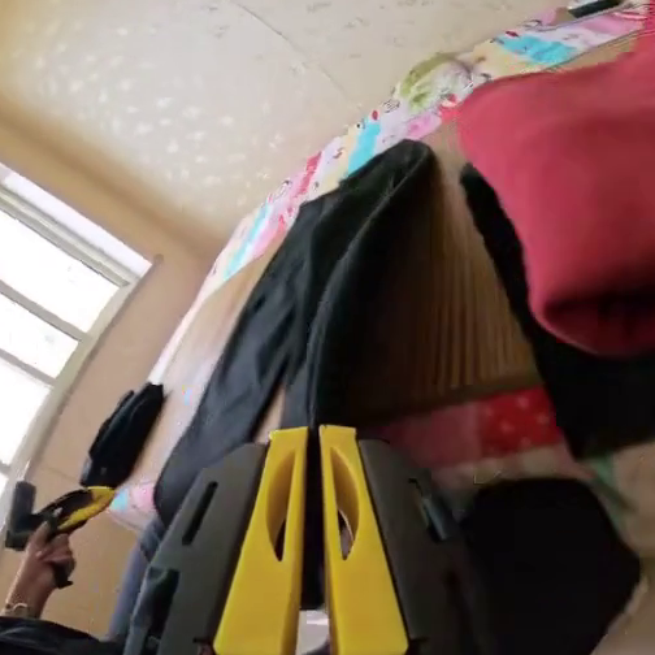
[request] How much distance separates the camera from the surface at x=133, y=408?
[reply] The distance from the camera to the surface at x=133, y=408 is 0.99 m.
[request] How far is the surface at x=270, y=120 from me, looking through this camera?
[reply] The camera's distance to the surface at x=270, y=120 comes out to 1.71 m.
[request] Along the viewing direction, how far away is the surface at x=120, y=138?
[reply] The z-distance from the camera to the surface at x=120, y=138 is 1.87 m.
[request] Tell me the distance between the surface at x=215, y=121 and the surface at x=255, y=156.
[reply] Taking depth into account, the surface at x=215, y=121 and the surface at x=255, y=156 are 0.28 m apart.
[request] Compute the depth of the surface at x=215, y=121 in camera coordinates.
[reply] From the lens, the surface at x=215, y=121 is about 1.76 m away.
